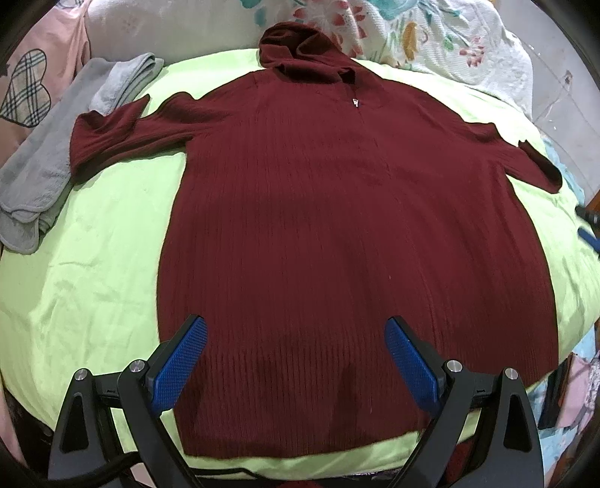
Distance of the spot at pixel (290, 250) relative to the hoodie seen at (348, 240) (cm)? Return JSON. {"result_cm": 5.6}
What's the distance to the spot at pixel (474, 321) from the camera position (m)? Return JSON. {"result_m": 0.177}
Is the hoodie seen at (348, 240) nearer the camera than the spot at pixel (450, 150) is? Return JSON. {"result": true}
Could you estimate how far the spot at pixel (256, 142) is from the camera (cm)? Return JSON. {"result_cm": 28.3}
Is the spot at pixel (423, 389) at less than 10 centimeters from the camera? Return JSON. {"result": true}
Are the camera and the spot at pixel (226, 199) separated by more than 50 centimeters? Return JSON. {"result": false}
